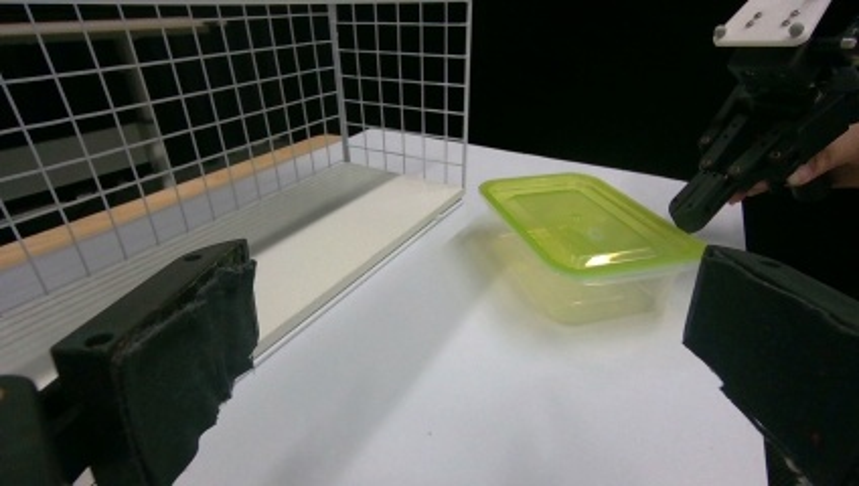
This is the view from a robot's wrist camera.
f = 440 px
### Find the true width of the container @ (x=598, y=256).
It measures about 15.9 cm.

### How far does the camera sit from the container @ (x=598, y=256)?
Looks like 27.0 cm.

